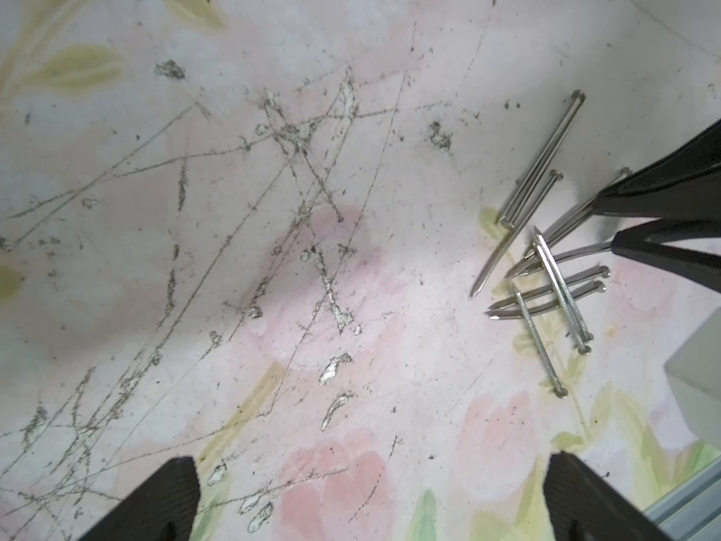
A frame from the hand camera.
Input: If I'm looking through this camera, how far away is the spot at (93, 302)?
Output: About 14.2 cm
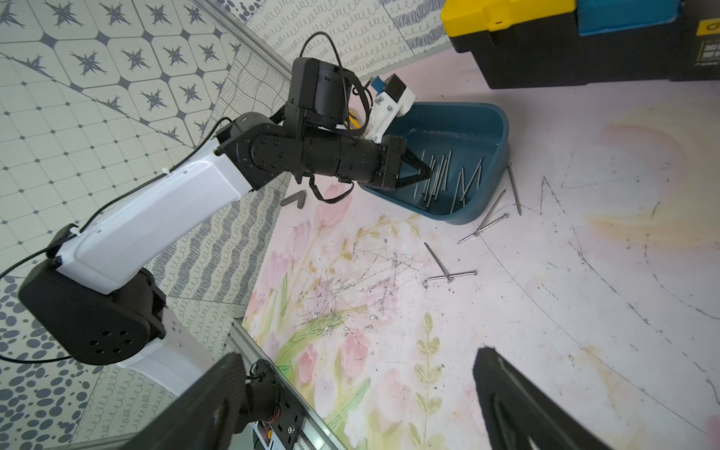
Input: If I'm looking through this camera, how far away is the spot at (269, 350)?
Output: About 60.7 cm
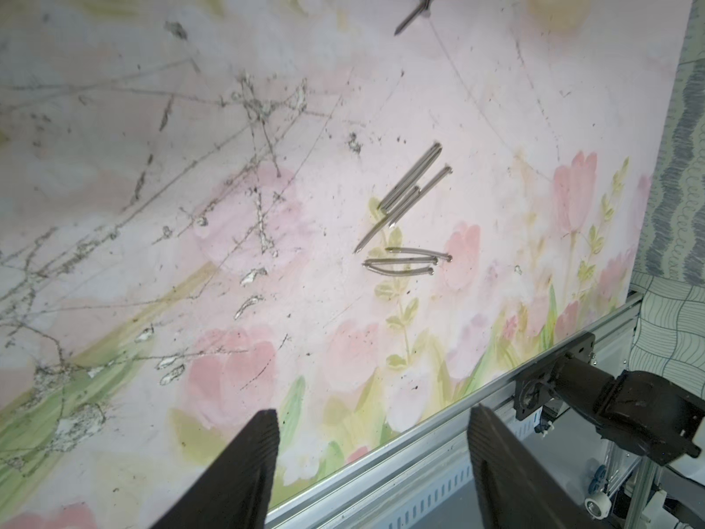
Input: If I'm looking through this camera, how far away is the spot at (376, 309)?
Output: About 25.6 cm
